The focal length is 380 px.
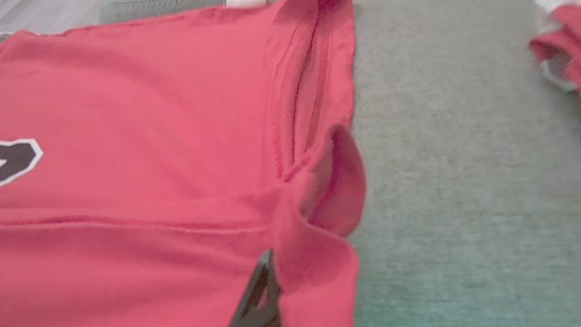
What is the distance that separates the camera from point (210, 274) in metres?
0.103

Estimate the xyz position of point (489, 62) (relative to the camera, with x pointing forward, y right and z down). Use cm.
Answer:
(17.1, 8.5, -4.3)

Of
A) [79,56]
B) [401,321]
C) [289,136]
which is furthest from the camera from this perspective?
[79,56]

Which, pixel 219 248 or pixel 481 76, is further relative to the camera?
pixel 481 76

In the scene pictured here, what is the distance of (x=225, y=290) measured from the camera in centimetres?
9.9

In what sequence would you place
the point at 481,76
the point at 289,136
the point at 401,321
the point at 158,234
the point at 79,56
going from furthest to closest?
the point at 79,56, the point at 481,76, the point at 289,136, the point at 158,234, the point at 401,321

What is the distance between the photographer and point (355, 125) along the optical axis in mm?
148

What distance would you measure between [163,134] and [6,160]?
0.071m

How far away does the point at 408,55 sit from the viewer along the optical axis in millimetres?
184

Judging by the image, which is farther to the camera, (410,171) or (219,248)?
(410,171)

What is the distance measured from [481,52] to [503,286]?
0.389ft

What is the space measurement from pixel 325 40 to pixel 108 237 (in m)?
0.141

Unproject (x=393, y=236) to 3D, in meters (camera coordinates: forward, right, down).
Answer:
(0.110, 0.031, 0.022)

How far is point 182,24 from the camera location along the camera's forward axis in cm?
25.6

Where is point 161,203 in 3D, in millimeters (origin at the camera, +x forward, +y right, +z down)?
(130, -45, 14)

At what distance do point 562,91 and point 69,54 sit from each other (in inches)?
9.92

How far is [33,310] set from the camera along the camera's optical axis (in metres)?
0.101

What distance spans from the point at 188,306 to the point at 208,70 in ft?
0.432

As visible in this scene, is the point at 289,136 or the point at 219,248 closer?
the point at 219,248

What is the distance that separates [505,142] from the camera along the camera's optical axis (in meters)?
0.133

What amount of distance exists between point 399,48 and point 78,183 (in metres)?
0.154

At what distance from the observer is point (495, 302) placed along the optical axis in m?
0.092

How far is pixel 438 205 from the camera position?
116 mm
